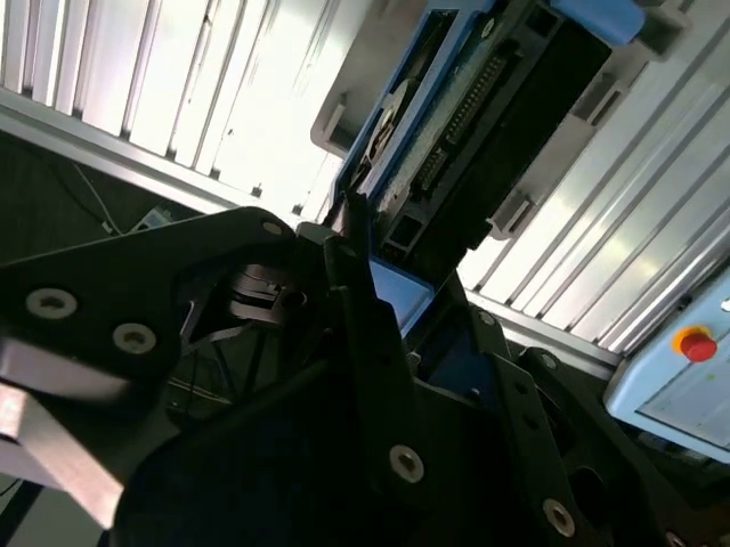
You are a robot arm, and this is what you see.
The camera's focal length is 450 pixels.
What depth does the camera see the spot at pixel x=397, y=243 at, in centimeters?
11.6cm
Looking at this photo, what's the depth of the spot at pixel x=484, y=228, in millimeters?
111mm
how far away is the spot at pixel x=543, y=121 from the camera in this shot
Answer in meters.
0.099m
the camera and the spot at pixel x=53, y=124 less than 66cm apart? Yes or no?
yes
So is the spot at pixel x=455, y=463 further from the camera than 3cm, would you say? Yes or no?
yes
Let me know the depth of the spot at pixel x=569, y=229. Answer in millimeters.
433mm
